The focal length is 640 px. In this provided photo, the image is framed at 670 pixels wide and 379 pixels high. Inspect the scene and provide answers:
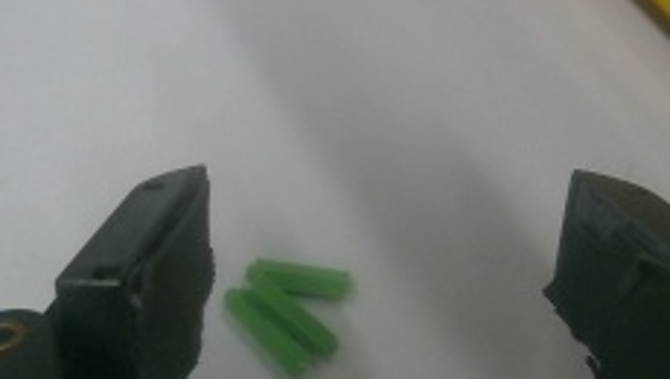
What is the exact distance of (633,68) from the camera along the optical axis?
205 millimetres

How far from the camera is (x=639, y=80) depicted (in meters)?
0.204

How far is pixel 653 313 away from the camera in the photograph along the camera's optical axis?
76 mm

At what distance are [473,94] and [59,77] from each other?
11.9 centimetres

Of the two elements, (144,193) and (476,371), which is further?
(476,371)

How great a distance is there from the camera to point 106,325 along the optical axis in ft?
0.223

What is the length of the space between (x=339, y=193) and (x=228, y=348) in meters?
0.050

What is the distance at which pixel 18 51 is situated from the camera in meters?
0.174

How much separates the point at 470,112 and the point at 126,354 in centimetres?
14.1

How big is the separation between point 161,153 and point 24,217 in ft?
0.122

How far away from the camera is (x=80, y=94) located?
6.75 inches

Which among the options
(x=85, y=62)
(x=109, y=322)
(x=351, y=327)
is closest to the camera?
(x=109, y=322)

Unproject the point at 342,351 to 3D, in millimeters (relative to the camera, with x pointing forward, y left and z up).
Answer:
(153, -2, -39)

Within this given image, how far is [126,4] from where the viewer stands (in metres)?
0.187

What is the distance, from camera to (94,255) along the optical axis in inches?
2.86

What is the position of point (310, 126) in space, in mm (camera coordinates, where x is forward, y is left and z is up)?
(178, 7, 18)

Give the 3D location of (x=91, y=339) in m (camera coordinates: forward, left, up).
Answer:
(0.069, 0.027, -0.016)

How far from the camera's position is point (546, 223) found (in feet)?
0.579

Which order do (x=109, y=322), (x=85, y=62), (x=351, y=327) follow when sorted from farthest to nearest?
(x=85, y=62), (x=351, y=327), (x=109, y=322)

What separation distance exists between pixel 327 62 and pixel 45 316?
13.4 cm

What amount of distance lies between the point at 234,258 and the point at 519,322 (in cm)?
7.5

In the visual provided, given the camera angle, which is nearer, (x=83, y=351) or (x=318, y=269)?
(x=83, y=351)
